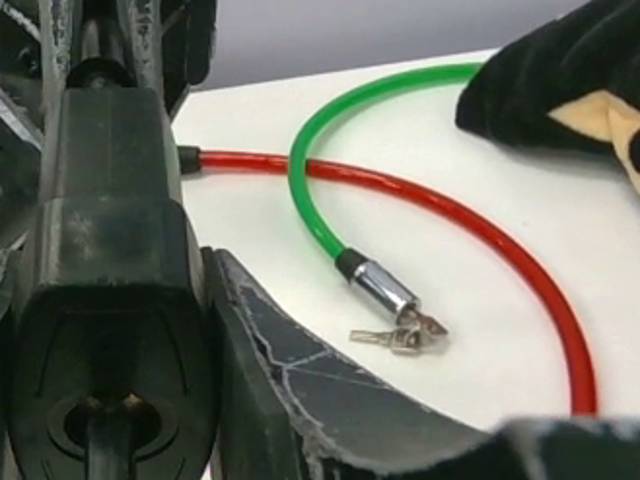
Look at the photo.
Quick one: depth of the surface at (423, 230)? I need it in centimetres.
59.8 centimetres.
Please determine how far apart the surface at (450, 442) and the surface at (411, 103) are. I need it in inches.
25.9 inches.
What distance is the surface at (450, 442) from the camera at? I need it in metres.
0.075 metres.
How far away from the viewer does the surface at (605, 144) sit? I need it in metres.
0.606 metres.
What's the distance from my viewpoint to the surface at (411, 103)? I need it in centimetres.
71.8 centimetres.
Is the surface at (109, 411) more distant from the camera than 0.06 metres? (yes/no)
Yes.
